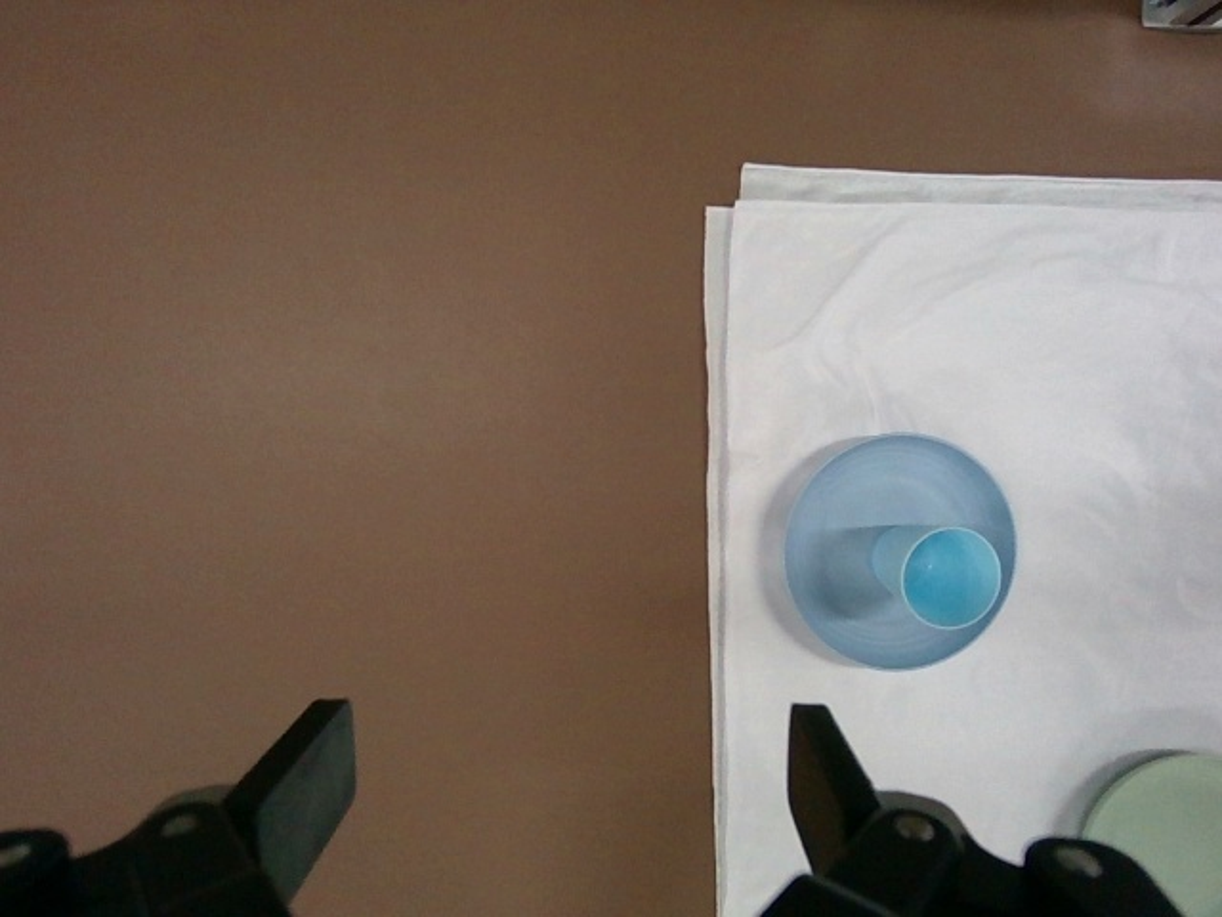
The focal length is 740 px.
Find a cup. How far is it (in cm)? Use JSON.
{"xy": [951, 575], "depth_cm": 58.6}
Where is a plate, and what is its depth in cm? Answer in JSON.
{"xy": [848, 554], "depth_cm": 62.5}
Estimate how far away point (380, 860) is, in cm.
63.1
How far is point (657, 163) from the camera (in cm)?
61.2
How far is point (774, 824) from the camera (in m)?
0.636
